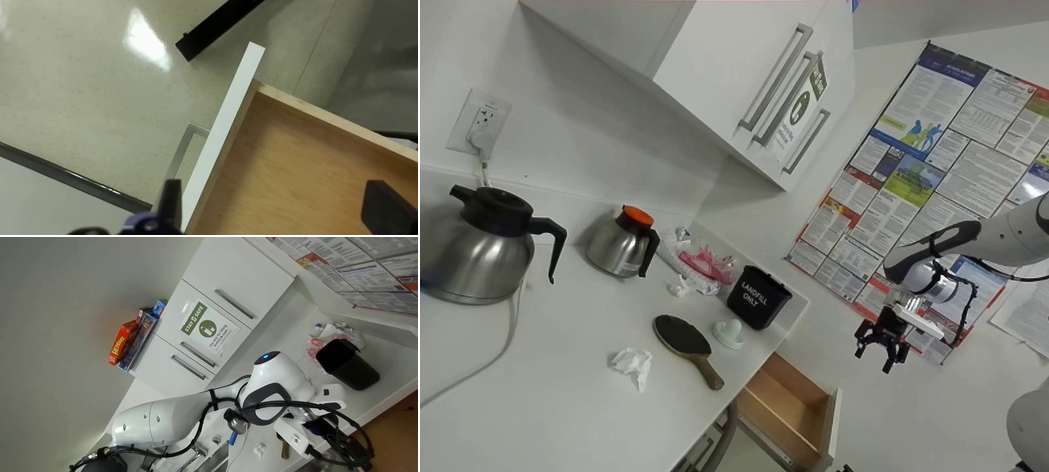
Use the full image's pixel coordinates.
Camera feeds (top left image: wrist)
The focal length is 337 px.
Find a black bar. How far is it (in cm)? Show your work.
Location: (214, 29)
Edges: (219, 7), (234, 25)
Apparent size = √((234 - 219)² + (25 - 7)²) = 23 px
Physical size ≈ 7.2 cm
Depth = focal length × physical size / apparent size = 337 × 7.2 / 23 = 105.5 cm
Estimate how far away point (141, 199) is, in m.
1.302
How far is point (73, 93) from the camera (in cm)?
127.9
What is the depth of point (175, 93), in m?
1.246
